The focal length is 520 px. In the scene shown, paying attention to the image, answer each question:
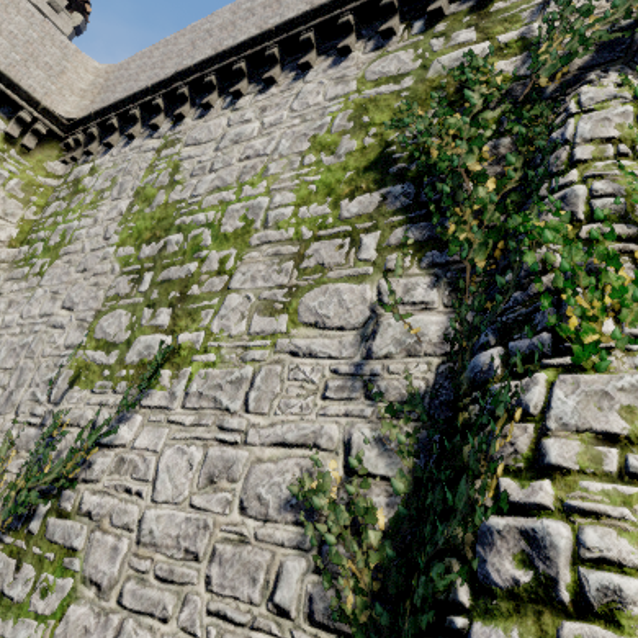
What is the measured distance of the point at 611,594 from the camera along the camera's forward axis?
3090 millimetres

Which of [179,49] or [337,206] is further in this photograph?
[179,49]

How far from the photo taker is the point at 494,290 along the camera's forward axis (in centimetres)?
551

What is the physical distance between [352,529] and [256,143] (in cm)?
785

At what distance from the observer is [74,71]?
1695 centimetres

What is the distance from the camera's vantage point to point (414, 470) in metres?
5.38

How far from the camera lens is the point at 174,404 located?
26.6 feet

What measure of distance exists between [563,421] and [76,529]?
7.13 meters

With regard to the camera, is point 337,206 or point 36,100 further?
point 36,100

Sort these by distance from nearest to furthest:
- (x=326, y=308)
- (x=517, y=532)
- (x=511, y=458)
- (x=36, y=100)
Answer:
(x=517, y=532) → (x=511, y=458) → (x=326, y=308) → (x=36, y=100)

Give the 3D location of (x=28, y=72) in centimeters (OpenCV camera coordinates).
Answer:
(-853, -735, 1590)

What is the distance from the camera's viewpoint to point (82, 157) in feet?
52.6

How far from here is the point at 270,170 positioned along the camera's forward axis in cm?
977

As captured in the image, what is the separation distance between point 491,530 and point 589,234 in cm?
259

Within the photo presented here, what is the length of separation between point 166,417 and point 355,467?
3577 mm

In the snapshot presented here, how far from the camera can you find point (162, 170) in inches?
489

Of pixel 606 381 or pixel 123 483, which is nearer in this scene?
pixel 606 381

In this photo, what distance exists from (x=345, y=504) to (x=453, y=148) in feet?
15.2

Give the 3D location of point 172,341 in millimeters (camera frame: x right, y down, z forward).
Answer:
(-2295, 321, 8608)

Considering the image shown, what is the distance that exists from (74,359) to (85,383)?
0.91m

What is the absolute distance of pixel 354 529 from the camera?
5.51 metres

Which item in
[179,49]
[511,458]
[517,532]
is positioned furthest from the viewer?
[179,49]

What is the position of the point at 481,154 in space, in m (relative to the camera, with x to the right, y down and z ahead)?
(2.26, -2.28, 6.93)
